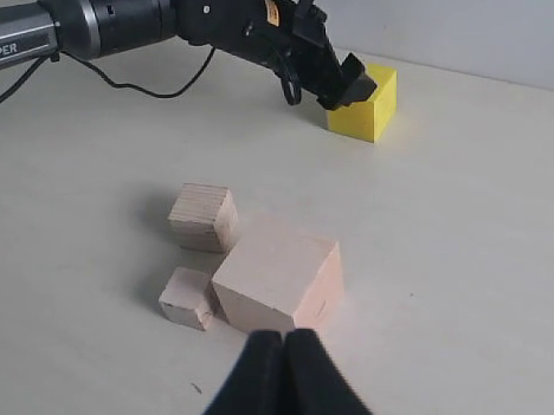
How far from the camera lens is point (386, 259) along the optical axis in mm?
563

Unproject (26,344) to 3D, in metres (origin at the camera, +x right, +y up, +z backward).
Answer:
(-0.241, -0.132, -0.566)

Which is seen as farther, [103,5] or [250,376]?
[103,5]

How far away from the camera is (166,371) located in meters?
0.52

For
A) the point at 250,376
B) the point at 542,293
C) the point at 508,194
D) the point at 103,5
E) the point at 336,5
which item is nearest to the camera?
the point at 250,376

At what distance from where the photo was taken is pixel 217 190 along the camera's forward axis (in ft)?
1.93

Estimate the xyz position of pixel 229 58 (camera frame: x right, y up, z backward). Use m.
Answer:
(-0.066, 0.205, -0.805)

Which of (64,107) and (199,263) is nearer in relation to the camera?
(199,263)

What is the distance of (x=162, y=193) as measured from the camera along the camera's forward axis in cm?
66.5

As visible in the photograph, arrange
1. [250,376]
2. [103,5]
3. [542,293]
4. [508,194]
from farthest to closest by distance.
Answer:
[508,194]
[542,293]
[103,5]
[250,376]

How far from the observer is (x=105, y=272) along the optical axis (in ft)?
1.99

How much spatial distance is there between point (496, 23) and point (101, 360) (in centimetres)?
54.4

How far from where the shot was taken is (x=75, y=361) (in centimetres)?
54.6

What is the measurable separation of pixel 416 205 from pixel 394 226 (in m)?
0.03

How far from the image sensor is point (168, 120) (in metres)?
0.74

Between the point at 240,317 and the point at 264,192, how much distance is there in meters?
0.17

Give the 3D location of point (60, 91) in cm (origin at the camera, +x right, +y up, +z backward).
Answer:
(-30.0, 16.1, -81.6)

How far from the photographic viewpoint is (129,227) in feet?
2.10

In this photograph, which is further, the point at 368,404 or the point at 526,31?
the point at 526,31

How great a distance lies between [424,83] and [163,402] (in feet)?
1.55

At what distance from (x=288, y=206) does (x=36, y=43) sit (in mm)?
293

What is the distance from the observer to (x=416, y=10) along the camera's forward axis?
692mm

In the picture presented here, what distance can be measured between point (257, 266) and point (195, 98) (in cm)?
35.0
